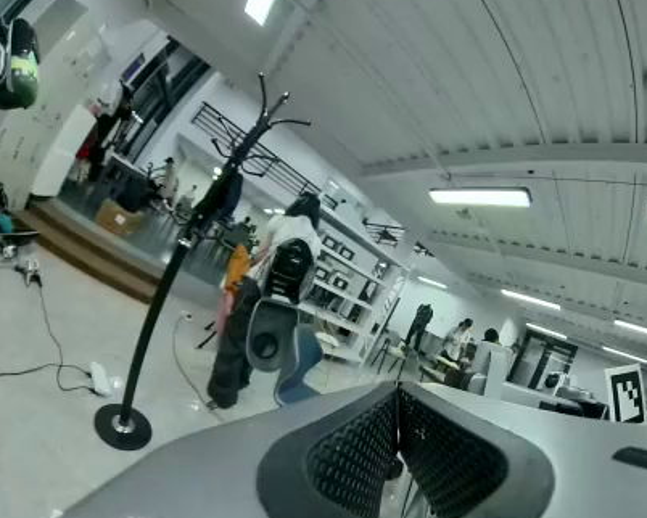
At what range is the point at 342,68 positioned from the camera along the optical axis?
2026 mm

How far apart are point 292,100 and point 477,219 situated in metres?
2.879

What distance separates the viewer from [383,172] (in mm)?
3084

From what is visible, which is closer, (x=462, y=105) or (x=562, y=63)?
(x=562, y=63)

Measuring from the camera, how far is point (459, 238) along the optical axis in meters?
3.817

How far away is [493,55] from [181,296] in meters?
3.905

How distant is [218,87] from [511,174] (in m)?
8.335

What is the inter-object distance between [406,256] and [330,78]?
314.0 centimetres

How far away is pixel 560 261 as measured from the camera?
2.265 meters

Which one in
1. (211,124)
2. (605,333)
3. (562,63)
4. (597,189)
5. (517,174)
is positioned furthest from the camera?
(211,124)

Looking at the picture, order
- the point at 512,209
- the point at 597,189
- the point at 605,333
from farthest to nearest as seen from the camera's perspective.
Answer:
the point at 605,333 → the point at 512,209 → the point at 597,189

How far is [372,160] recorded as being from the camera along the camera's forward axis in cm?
332.1

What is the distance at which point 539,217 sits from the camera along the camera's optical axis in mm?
2043

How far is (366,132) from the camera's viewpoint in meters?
2.805

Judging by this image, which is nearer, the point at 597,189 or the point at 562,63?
the point at 562,63

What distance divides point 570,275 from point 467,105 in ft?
10.333

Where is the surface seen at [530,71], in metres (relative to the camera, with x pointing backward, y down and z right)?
(-0.938, -1.243, 1.213)

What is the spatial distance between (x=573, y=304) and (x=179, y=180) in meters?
10.065

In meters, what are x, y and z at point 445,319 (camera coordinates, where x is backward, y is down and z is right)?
(-4.403, 1.257, 2.405)

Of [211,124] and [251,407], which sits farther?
[211,124]

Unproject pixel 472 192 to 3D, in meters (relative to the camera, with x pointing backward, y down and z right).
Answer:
(-1.972, -0.660, 1.386)

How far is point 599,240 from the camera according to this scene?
5.165ft

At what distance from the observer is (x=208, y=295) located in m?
3.394
